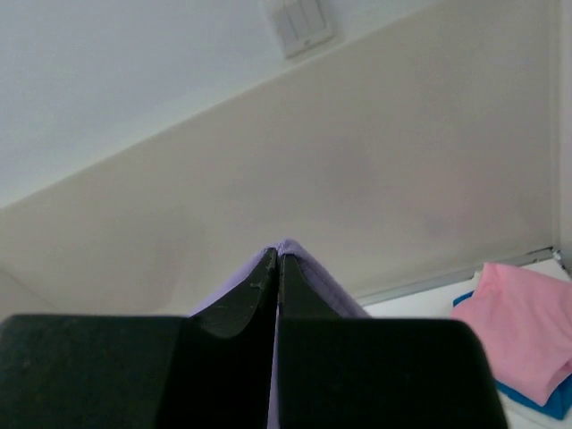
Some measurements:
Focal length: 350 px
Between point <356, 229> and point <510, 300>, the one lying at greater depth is point <356, 229>.
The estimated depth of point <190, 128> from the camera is 58.6 cm.
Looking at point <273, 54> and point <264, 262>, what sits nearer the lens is point <264, 262>.
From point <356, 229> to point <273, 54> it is 36.6 cm.
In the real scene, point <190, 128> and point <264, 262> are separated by 51.2 cm, point to point.
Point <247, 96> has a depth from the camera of 55.3 cm.
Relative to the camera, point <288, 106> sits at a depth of 55.9 cm.
